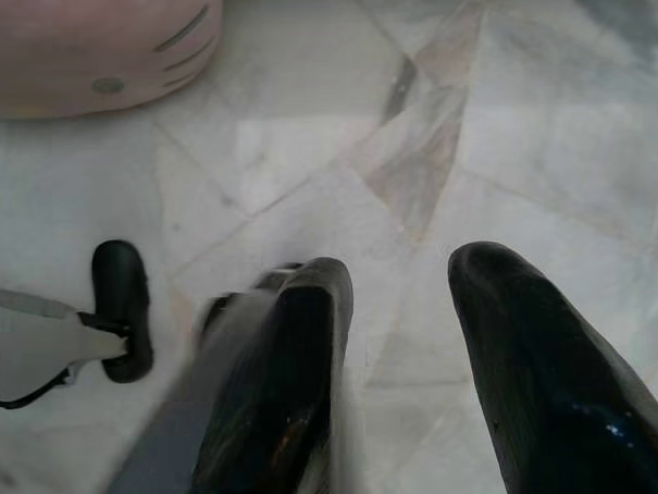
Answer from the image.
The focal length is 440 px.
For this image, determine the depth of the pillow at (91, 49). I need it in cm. 37.1 centimetres
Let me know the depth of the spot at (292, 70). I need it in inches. 23.5 inches
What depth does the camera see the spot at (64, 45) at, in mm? 355 millimetres
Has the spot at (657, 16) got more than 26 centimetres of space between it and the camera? yes
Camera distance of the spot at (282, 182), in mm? 609 millimetres
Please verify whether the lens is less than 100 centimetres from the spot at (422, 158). yes
